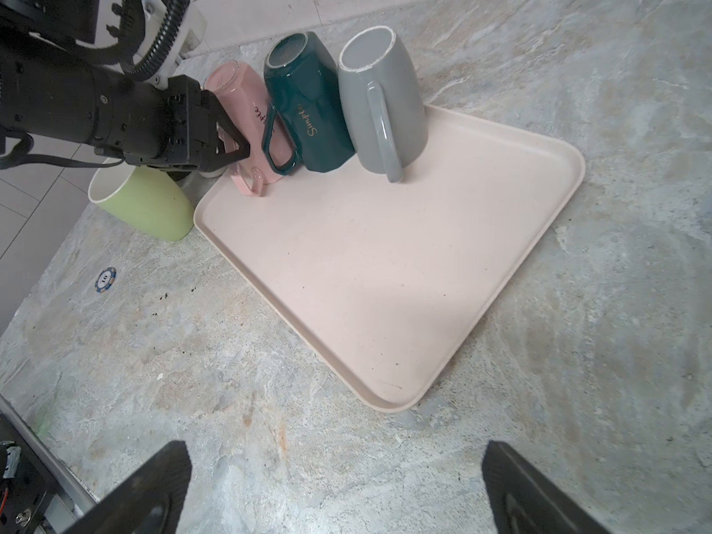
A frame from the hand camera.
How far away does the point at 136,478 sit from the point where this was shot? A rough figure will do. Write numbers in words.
six centimetres
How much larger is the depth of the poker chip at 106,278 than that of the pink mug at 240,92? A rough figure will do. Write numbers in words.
thirteen centimetres
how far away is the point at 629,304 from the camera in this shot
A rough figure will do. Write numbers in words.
twenty-three centimetres
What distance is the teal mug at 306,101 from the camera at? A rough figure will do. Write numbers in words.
thirty-one centimetres
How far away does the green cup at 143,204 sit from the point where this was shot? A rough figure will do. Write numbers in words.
thirty-six centimetres
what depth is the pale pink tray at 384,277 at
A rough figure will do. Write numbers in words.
twenty-nine centimetres
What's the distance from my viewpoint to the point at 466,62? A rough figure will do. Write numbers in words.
thirty-nine centimetres
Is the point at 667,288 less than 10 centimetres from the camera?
no
